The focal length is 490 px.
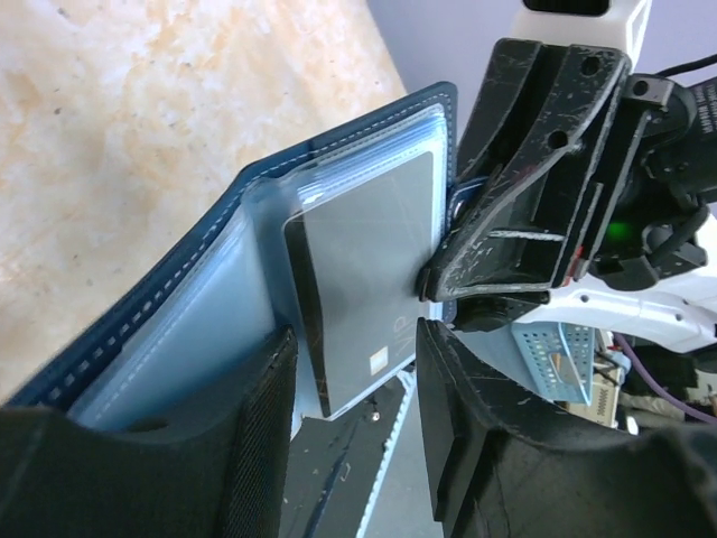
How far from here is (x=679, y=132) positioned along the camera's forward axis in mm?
245

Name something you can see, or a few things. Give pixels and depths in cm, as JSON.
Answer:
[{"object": "silvery-grey credit card", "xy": [362, 269], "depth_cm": 14.6}, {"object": "table", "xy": [48, 168], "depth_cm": 25.7}]

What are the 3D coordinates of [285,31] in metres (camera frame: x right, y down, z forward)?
(-0.067, -0.215, 0.438)

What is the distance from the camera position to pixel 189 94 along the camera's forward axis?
1.120 feet

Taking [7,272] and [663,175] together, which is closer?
[7,272]

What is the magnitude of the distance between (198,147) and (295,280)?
0.249m

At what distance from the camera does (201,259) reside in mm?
102

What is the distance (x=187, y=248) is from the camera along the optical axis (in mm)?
100

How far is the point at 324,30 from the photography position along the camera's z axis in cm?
49.2

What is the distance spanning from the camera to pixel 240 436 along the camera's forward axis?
0.065 meters

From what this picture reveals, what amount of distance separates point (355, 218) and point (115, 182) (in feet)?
0.699

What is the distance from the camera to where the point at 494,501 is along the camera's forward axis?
6.2 centimetres

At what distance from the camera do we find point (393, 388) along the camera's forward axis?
489 mm

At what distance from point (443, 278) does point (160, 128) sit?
239 mm

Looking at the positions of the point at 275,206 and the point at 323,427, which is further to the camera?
the point at 323,427

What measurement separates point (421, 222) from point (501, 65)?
10.1 centimetres

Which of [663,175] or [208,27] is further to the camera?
[208,27]

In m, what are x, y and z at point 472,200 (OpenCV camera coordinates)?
(0.043, -0.026, 0.182)
